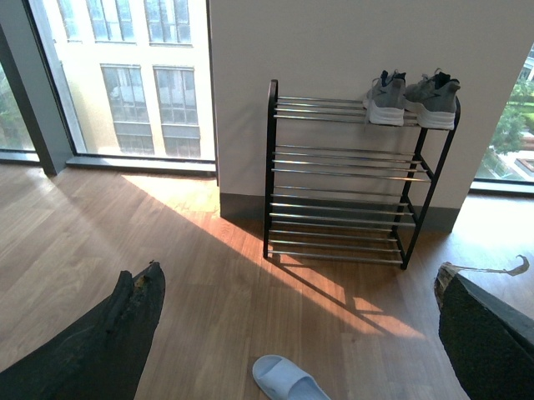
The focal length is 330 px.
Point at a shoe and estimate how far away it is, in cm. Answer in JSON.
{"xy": [430, 97], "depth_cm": 75.4}
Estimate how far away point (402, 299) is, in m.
0.972
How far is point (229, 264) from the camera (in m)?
1.098
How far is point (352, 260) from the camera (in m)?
1.105
